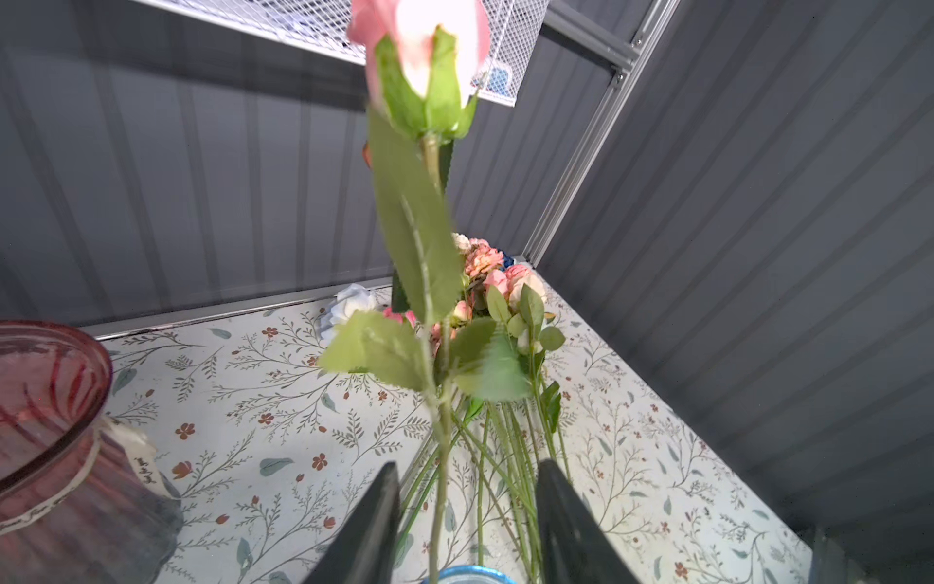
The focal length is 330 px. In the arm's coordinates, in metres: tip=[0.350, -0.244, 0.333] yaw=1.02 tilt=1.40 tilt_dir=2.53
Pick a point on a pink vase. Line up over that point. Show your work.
Pink vase: pixel (105, 536)
Going straight down, the gripper lands: below the picture
Error right in the picture ≈ -0.172 m
Error up in the picture ≈ 0.037 m
Picture right, in the arm's axes = (cos(yaw), sin(yaw)) = (cos(1.02), sin(1.02)) = (0.523, 0.852)
Picture up, in the arm's axes = (-sin(yaw), cos(yaw)) = (-0.852, 0.523)
Move = error right × picture right + error up × picture up = -0.172 × (0.523, 0.852) + 0.037 × (-0.852, 0.523) = (-0.121, -0.127) m
Target = tip + move = (0.350, -0.244) + (-0.121, -0.127) = (0.229, -0.371) m
Length of the move = √((-0.121)² + (-0.127)²) = 0.175 m
Already lined up (within 0.02 m)? 0.175 ≥ 0.02, so no
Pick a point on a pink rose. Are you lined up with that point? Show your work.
Pink rose: pixel (494, 281)
Going straight down, the gripper lands: below the picture
Error right in the picture ≈ 0.115 m
Error up in the picture ≈ 0.392 m
Picture right, in the arm's axes = (cos(yaw), sin(yaw)) = (cos(1.02), sin(1.02)) = (0.523, 0.852)
Picture up, in the arm's axes = (-sin(yaw), cos(yaw)) = (-0.852, 0.523)
Move = error right × picture right + error up × picture up = 0.115 × (0.523, 0.852) + 0.392 × (-0.852, 0.523) = (-0.274, 0.303) m
Target = tip + move = (0.350, -0.244) + (-0.274, 0.303) = (0.076, 0.059) m
Length of the move = √((-0.274)² + 0.303²) = 0.409 m
Lined up (within 0.02 m)? 0.409 ≥ 0.02, so no
